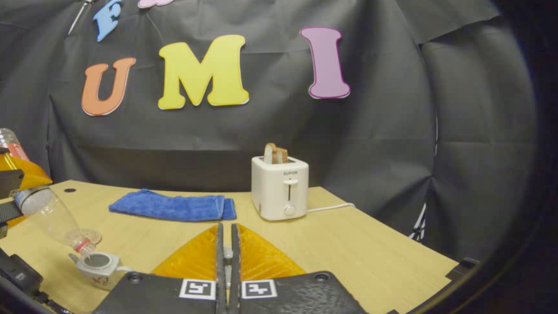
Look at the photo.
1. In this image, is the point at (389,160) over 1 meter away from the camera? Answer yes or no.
No.
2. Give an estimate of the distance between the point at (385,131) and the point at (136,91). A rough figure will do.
1.02 meters.
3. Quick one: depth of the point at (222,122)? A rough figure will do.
0.71 meters.
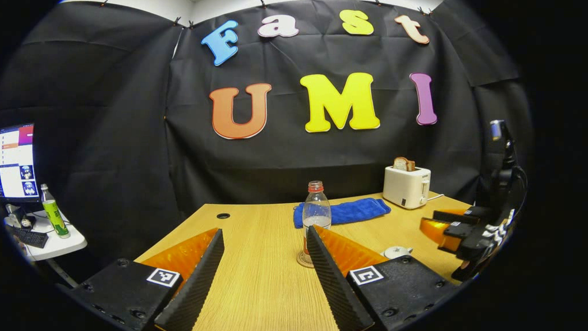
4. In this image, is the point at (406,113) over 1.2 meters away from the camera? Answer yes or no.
No.
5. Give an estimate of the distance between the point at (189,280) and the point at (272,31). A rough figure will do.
1.06 meters.
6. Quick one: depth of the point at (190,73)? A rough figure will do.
0.71 meters.
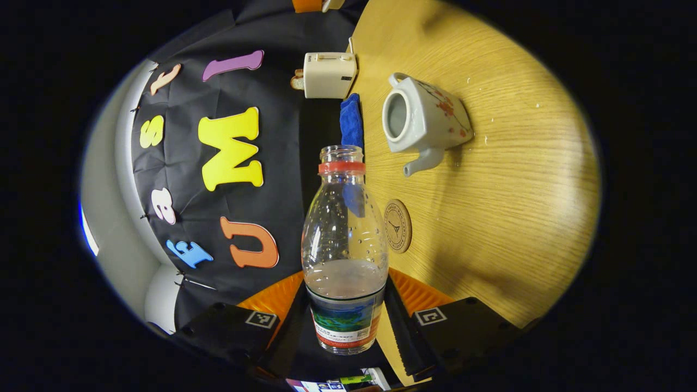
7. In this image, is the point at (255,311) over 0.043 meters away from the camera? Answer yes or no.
Yes.
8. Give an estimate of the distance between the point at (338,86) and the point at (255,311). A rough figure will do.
0.56 meters.
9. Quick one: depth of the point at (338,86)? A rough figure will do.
0.41 meters.
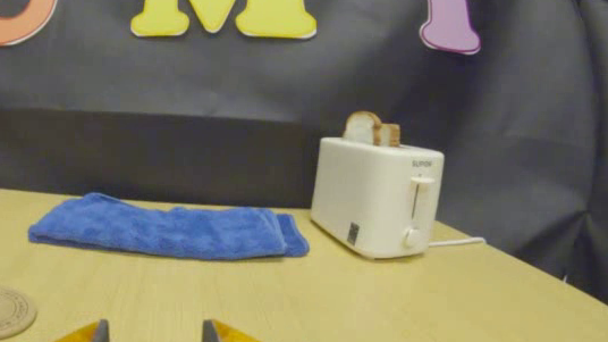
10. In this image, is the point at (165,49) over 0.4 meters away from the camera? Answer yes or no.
Yes.
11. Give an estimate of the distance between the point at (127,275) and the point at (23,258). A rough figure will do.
0.13 meters.
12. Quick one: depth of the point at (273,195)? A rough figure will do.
0.71 meters.
